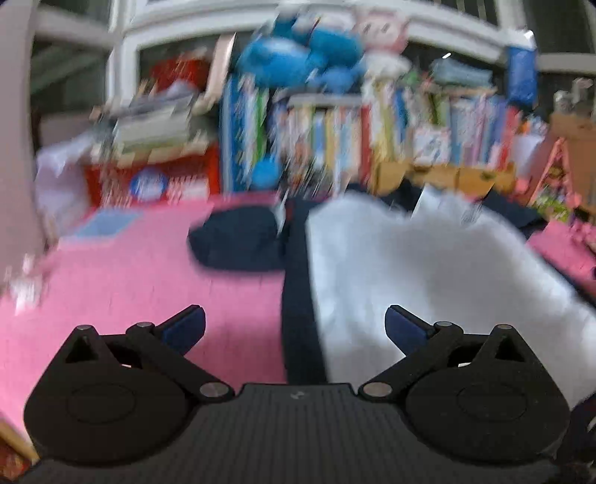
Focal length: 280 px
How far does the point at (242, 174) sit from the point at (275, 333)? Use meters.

I get 0.448 meters.

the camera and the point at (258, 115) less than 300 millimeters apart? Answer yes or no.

no

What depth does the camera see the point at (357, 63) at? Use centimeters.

It's 55.2 centimeters away.

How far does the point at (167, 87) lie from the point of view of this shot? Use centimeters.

Looks like 52.3 centimeters.

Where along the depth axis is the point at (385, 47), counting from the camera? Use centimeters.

About 58.2 centimeters from the camera.

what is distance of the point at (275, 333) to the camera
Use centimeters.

Depth: 24.7 centimeters.

